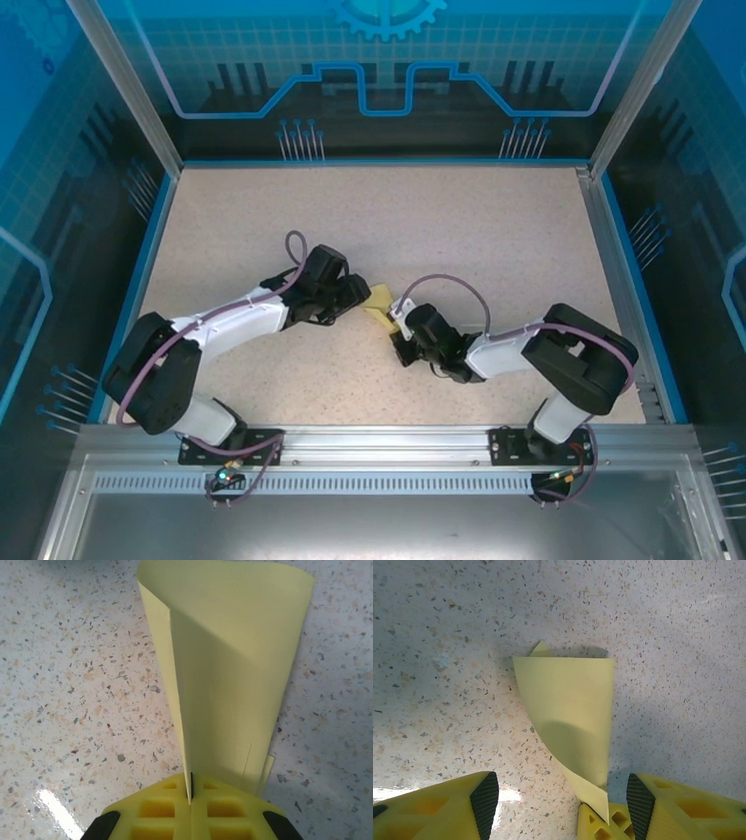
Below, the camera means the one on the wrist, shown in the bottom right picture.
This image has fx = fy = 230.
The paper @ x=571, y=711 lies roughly 3.3 inches from the fingertips.
